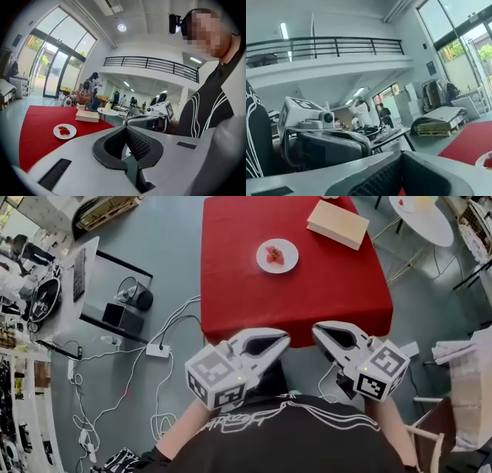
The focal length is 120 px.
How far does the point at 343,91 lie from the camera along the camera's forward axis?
530.4 centimetres

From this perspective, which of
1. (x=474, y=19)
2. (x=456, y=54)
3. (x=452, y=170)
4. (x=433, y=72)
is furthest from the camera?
(x=433, y=72)

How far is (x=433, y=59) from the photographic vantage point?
359.4 cm

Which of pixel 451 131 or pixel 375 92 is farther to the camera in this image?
pixel 375 92

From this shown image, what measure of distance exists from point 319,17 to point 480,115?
5887 mm

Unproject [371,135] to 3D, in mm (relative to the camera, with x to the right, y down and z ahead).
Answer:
(16, 491, 1623)

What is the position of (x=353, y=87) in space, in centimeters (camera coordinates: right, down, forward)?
(-62.9, -41.7, 519.0)

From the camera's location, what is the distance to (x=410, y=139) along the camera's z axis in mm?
3348

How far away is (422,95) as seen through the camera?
4155 millimetres

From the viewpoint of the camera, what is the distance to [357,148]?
150mm

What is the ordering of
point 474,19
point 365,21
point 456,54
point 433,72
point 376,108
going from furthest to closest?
point 376,108 > point 365,21 > point 433,72 > point 456,54 > point 474,19

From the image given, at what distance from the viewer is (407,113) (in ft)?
15.63

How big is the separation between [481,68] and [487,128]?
3.32 m

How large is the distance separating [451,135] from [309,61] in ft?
12.85

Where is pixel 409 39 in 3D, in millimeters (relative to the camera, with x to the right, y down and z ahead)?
(1454, -2261, 4319)

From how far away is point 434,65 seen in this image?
11.737 ft

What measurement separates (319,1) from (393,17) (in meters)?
2.90

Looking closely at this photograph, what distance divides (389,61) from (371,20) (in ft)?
6.63

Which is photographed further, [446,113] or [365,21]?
[365,21]

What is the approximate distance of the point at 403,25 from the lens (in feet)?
14.43

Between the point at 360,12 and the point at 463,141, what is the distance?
17.311ft

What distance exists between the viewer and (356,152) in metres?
0.15

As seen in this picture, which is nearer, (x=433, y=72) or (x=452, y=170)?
(x=452, y=170)
